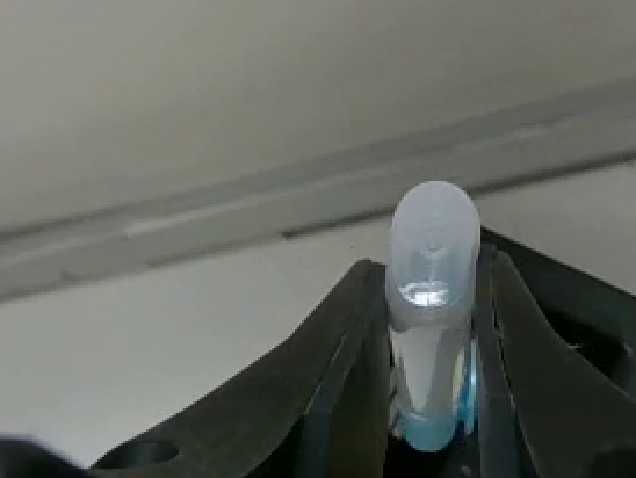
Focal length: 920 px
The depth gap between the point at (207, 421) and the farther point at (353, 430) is 2.3 cm.
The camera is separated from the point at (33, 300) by 57.0 cm.
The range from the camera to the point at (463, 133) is 49.0 cm.
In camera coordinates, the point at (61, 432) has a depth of 52.6 cm.
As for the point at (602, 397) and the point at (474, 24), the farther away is the point at (474, 24).
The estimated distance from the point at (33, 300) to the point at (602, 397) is 52.0 cm.
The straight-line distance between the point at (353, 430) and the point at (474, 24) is 32.6 cm.
